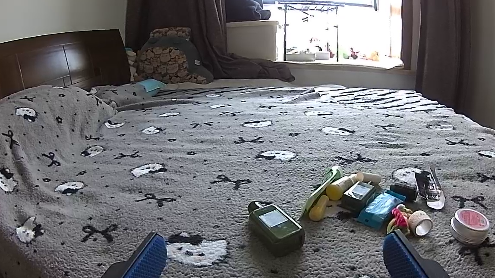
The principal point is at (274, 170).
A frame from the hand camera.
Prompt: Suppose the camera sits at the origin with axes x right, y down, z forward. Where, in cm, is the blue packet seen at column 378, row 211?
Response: (15.8, 8.2, 39.0)

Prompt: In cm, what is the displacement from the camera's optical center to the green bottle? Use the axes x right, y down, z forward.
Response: (0.6, 9.7, 33.1)

